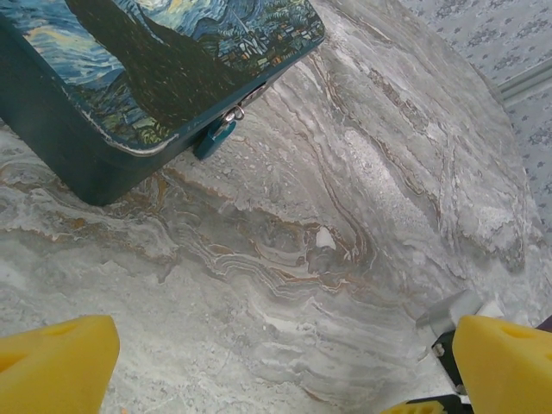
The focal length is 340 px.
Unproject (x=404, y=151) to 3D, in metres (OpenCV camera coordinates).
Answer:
(0.146, -0.066, 0.396)

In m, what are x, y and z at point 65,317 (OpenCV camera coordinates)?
(-0.100, 0.051, 0.156)

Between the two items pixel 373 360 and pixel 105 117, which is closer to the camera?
pixel 105 117

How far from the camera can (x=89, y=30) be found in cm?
12.4

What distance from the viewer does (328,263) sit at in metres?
0.27

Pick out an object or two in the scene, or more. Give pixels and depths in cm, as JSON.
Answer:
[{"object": "teal padlock", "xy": [216, 136], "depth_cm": 20.4}, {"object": "starry-night box", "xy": [164, 60], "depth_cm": 14.0}]

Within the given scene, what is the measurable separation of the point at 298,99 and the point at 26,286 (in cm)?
24.3

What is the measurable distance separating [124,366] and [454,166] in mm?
460

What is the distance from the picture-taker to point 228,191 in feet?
0.76

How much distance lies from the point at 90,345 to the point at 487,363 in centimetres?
9.6

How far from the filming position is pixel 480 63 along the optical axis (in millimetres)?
707

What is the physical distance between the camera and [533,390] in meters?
0.07

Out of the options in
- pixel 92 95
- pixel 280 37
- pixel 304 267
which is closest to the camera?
pixel 92 95

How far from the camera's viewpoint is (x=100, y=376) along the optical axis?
86 mm

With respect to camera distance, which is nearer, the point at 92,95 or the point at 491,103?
the point at 92,95

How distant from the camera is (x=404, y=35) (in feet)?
1.64

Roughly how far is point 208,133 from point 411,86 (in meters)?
0.36

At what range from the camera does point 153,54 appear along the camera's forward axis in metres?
0.14
